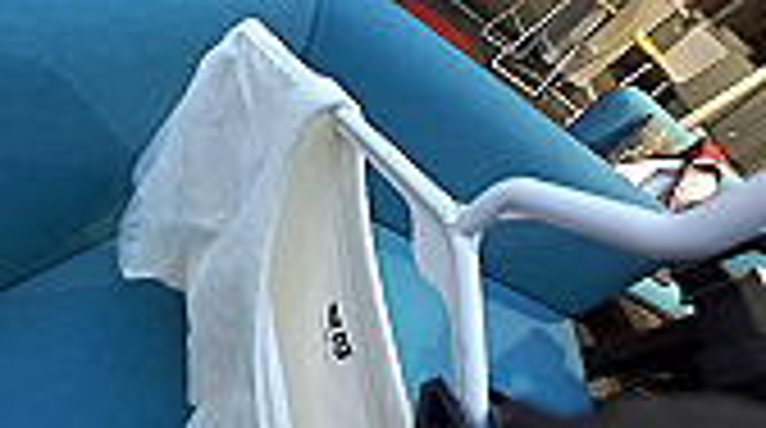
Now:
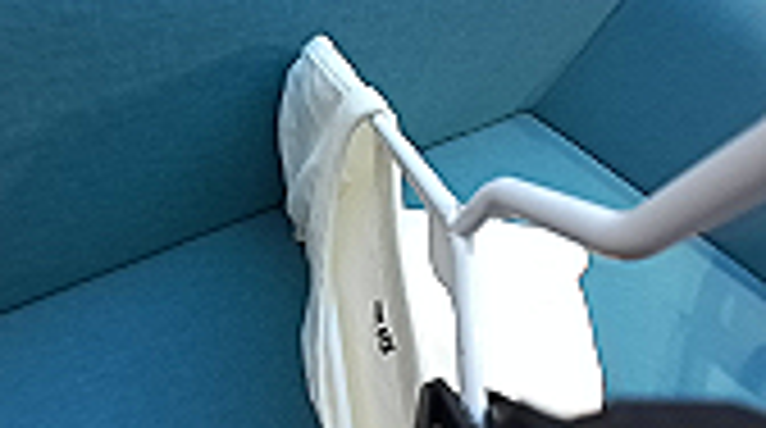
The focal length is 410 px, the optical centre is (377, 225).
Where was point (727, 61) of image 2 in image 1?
[412, 110]
